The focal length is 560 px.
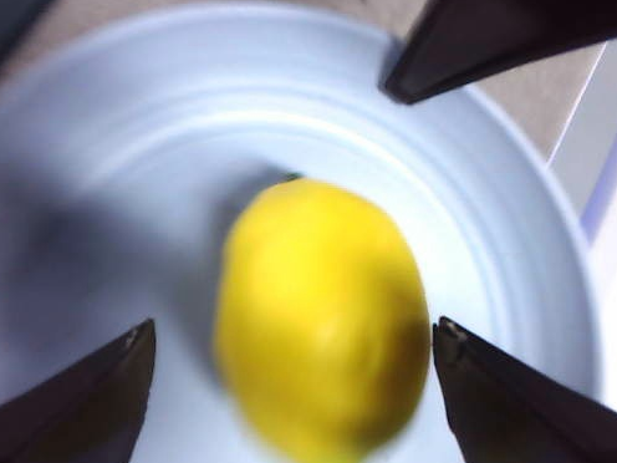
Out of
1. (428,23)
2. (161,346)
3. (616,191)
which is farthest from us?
(616,191)

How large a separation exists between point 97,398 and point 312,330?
0.053 metres

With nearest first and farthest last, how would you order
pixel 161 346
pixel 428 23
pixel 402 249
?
1. pixel 428 23
2. pixel 402 249
3. pixel 161 346

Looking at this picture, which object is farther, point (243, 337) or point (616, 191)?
point (616, 191)

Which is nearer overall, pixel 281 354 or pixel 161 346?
pixel 281 354

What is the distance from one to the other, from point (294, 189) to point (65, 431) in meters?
0.092

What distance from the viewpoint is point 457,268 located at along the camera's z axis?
0.737ft

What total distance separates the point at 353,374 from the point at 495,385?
3.9 cm

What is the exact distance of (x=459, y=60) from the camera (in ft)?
0.444

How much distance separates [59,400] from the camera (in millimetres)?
92

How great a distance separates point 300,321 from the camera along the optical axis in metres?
0.137

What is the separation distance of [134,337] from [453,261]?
0.467ft

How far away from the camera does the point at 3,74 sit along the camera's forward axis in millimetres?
247

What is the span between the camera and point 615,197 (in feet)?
0.988

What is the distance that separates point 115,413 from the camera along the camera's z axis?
0.106 meters

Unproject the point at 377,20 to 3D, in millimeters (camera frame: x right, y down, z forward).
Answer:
(37, -114, 304)

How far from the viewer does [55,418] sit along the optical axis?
86 millimetres

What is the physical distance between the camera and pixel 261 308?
144 millimetres

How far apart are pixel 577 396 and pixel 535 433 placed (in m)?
0.011

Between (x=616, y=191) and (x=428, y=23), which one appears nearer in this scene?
(x=428, y=23)

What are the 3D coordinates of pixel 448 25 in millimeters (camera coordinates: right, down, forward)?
(32, -47, 129)

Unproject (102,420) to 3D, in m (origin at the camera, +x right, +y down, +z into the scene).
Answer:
(-0.037, 0.034, 0.101)
